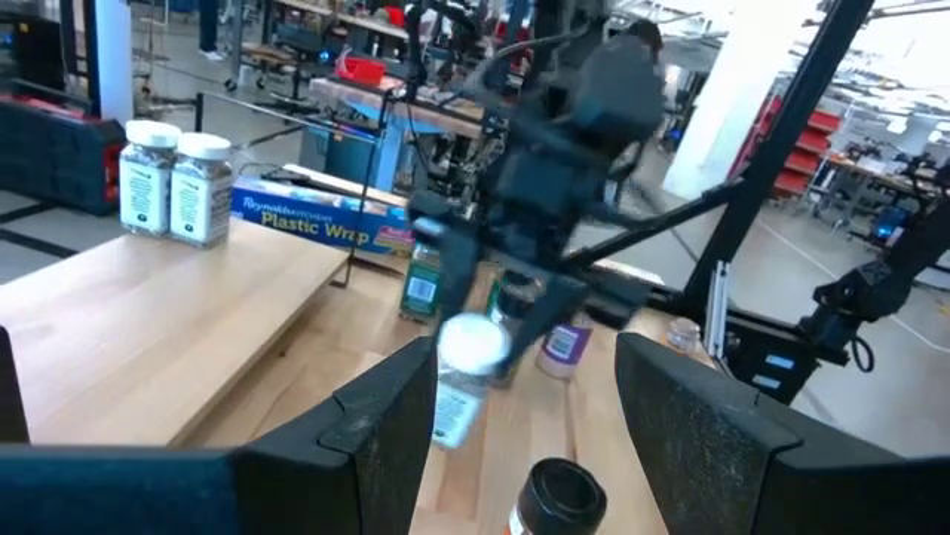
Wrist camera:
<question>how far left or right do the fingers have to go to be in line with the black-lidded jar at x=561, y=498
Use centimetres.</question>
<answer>3.4 cm to the right, more or less.</answer>
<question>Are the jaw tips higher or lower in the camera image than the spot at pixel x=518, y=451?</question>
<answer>The jaw tips are higher in the camera image.</answer>
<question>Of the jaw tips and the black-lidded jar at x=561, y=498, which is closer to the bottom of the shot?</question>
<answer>The black-lidded jar at x=561, y=498 is nearer the bottom of the shot than the jaw tips.</answer>
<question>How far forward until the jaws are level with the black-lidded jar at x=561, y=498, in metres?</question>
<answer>About 0.102 m along the axis.</answer>
